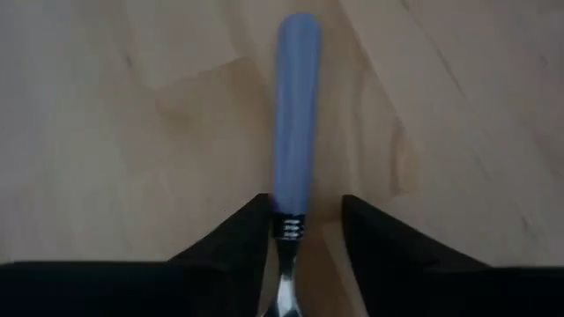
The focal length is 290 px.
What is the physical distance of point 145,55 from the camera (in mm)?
118

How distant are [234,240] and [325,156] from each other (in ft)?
0.175

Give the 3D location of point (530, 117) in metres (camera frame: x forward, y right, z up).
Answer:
(0.109, 0.095, 0.017)

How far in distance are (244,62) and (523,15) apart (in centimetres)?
11.7

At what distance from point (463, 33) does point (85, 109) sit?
6.21 inches

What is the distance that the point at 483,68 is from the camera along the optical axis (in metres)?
0.113

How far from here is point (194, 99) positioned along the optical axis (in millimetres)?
114

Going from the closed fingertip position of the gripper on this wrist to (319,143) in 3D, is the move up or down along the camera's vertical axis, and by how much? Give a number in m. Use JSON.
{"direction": "up", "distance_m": 0.026}

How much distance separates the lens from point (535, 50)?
0.114 meters

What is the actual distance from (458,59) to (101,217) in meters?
0.153

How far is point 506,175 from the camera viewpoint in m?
0.106

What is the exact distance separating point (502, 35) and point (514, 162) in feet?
0.173

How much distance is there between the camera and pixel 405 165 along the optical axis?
0.107 metres

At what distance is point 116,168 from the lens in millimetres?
110

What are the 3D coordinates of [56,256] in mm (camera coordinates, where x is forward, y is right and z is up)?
(104, -84, -35)

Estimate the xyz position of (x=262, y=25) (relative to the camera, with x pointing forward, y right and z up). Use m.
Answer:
(0.119, -0.009, 0.057)

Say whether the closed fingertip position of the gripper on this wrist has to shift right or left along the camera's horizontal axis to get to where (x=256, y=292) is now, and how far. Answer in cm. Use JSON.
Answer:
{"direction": "left", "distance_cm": 1.8}

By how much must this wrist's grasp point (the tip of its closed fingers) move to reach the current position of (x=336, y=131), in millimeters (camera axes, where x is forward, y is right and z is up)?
(1, 10, 31)

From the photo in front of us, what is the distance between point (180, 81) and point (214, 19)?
31mm

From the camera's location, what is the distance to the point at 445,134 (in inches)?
4.29

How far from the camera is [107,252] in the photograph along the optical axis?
105 mm

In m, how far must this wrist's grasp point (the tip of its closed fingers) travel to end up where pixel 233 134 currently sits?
0.042
